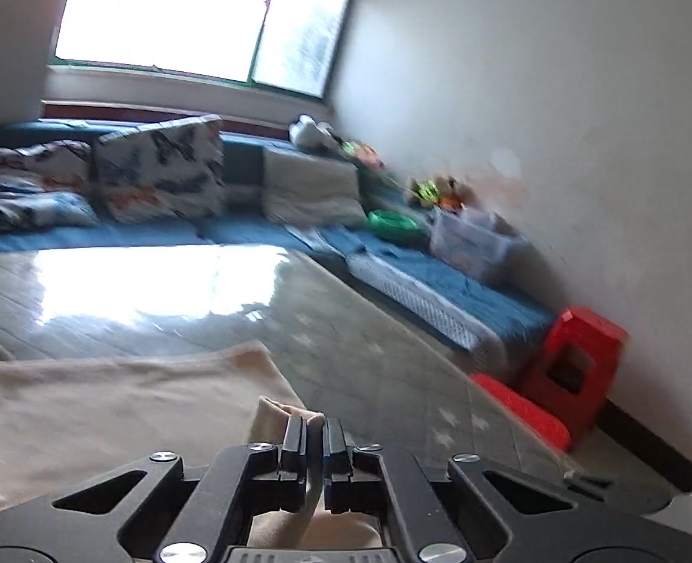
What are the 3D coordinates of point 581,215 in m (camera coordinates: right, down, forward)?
(1.123, -0.328, 1.890)

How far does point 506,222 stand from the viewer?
2215 millimetres

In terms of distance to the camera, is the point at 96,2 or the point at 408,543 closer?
the point at 408,543

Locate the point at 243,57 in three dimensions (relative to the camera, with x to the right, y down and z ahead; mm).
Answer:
(-698, -1604, 2816)

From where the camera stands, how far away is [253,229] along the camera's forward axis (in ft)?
6.609

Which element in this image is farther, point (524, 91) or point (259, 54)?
point (259, 54)

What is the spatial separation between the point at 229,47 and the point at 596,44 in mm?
2313

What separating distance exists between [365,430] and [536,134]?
2.117 meters

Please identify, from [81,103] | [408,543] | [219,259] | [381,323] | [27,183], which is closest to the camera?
[408,543]

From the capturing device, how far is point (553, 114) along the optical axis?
6.418 feet

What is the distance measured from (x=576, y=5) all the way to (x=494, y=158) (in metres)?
1.016

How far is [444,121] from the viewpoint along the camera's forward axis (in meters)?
2.497

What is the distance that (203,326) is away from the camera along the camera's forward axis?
473mm

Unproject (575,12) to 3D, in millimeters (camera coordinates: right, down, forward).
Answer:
(1203, -1407, 1758)

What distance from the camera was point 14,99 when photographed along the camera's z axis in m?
1.497

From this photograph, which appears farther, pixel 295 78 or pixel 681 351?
pixel 295 78

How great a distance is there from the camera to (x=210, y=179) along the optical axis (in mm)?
2038

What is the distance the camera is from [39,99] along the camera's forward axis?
5.222 ft

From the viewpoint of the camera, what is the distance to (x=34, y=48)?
145.9cm

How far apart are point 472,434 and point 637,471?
71.50 inches

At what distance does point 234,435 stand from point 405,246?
6.725ft

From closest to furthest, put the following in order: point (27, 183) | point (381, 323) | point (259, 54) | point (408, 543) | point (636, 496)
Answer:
point (408, 543) → point (636, 496) → point (381, 323) → point (27, 183) → point (259, 54)

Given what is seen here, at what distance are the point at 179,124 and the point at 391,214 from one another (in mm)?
1240
